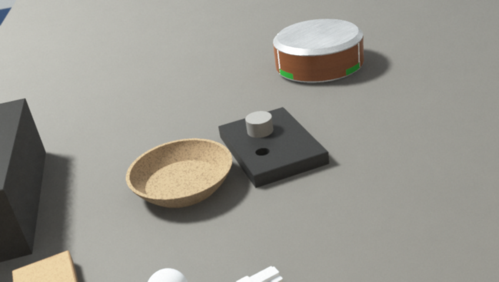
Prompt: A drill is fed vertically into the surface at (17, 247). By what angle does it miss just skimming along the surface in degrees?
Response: 0

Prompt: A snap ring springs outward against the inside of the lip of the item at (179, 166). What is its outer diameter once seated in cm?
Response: 7

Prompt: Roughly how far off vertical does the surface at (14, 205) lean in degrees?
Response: 0

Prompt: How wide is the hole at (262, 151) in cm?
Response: 1

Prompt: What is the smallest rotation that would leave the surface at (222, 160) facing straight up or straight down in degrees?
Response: 55

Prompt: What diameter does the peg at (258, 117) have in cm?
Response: 2

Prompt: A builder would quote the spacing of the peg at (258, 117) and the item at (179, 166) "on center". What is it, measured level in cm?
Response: 7

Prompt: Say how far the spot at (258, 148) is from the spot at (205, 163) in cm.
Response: 4

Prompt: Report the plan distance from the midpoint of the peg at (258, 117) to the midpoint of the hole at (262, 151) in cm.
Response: 3

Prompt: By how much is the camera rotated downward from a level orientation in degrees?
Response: 31

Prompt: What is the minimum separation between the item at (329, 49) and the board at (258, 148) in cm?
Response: 6

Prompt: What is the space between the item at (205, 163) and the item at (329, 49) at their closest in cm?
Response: 13

